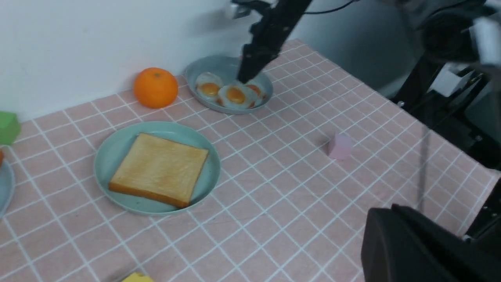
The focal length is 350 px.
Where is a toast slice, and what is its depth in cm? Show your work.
Pixel: (159, 170)
Edges: (123, 160), (197, 180)
Span in the image = sqrt((197 - 123)^2 + (180 - 160)^2) = 77 px
Real span: about 11.5 cm
Depth = focal length * real span / span in the image = 350 * 11.5 / 77 = 52.3 cm
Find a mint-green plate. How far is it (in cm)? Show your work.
Pixel: (114, 150)
Edges: (94, 168), (220, 168)
Span in the image = 220 - 94 = 126 px
Real span: about 19.6 cm
Depth = focal length * real span / span in the image = 350 * 19.6 / 126 = 54.4 cm
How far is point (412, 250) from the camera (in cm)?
9.1
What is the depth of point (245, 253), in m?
0.518
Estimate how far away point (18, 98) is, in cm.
54.9
